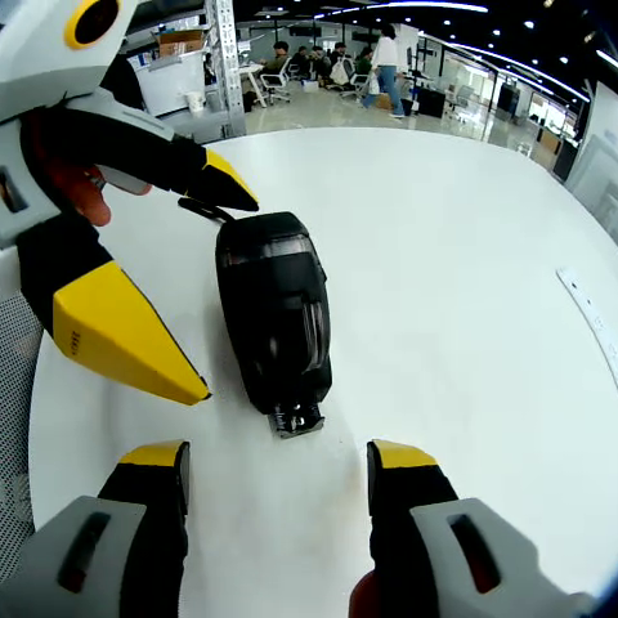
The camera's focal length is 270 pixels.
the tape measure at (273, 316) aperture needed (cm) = 4.4
